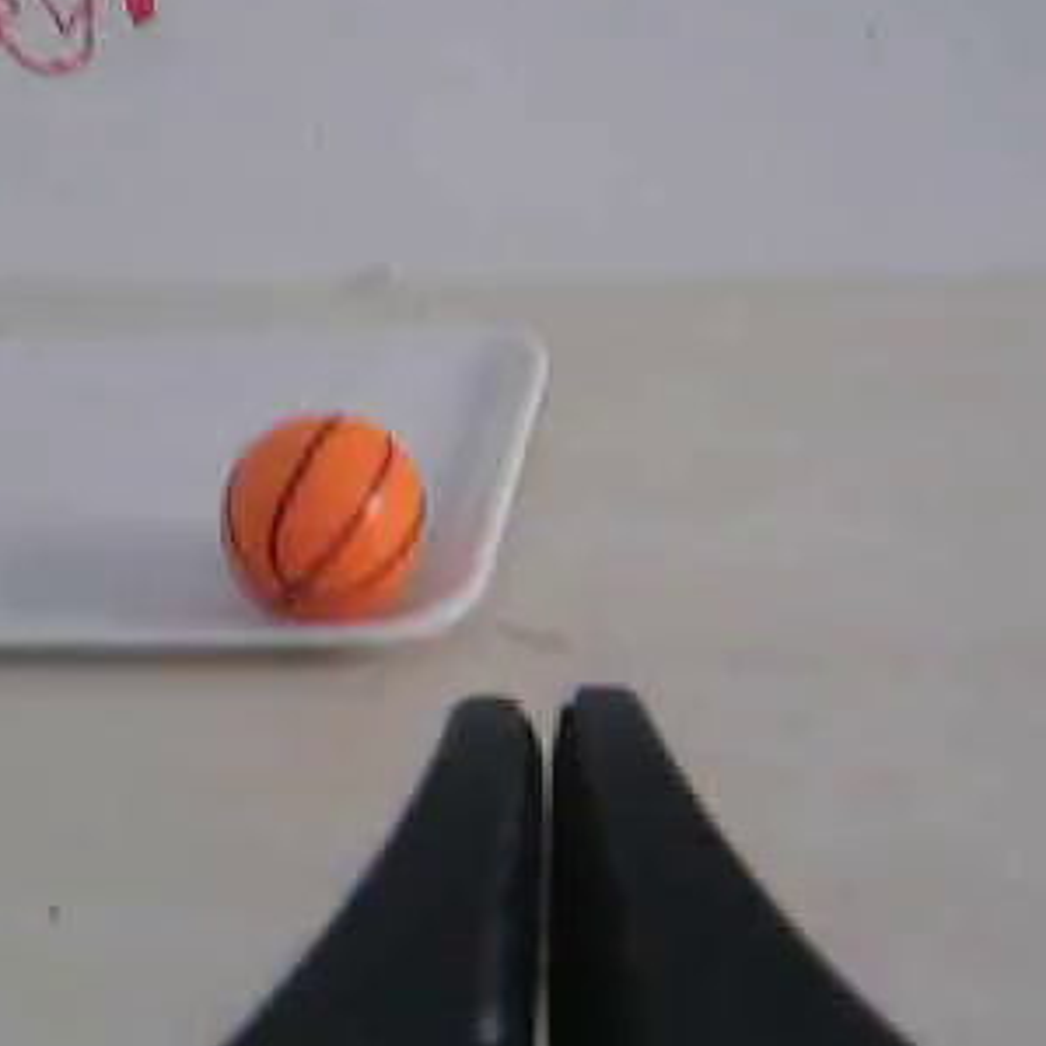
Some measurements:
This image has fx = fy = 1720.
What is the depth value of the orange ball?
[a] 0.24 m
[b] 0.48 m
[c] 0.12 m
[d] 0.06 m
[b] 0.48 m
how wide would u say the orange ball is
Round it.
0.06 m.
